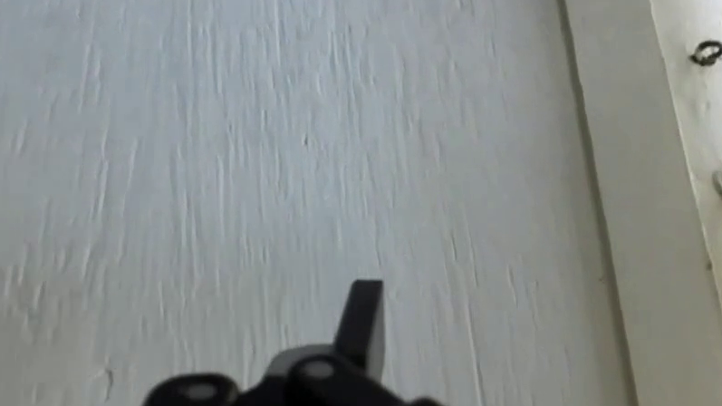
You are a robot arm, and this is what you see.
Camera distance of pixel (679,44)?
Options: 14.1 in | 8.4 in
14.1 in
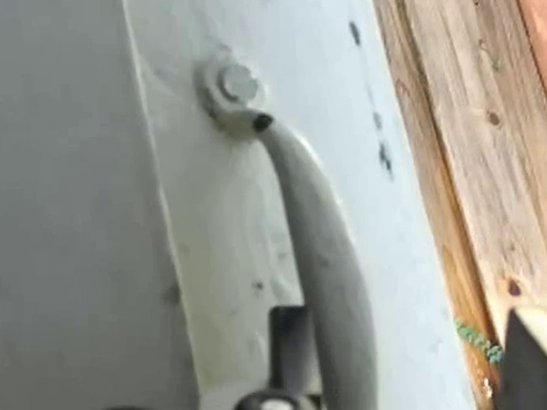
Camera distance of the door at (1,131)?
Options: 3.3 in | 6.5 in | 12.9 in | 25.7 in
6.5 in
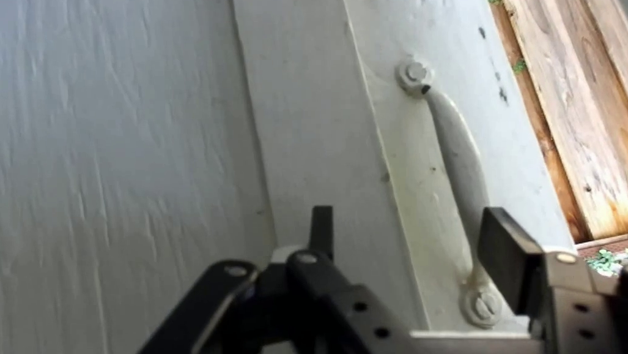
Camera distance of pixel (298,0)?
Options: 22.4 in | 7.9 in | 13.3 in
7.9 in
